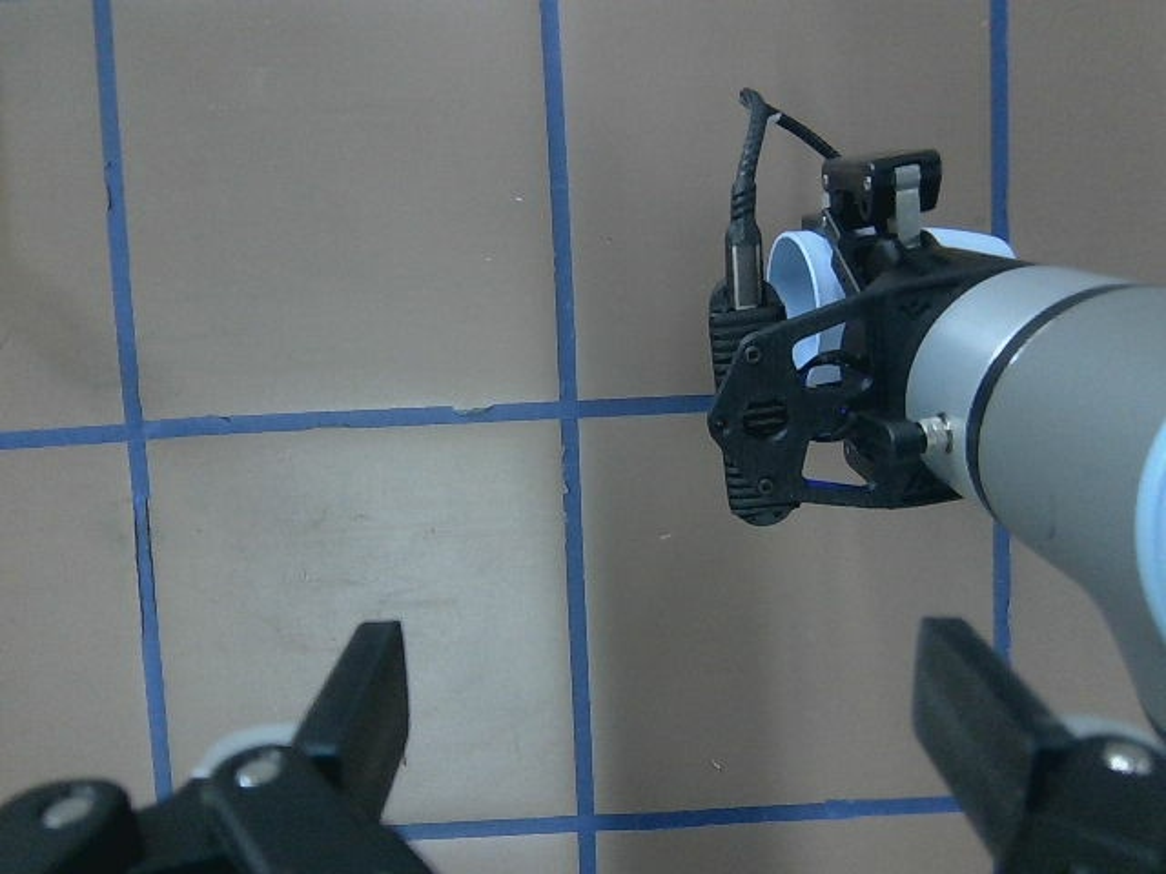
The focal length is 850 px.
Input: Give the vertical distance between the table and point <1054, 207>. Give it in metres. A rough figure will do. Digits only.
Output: 0.00
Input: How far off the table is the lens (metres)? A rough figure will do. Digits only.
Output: 0.47
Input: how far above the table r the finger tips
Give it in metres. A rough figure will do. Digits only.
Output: 0.31
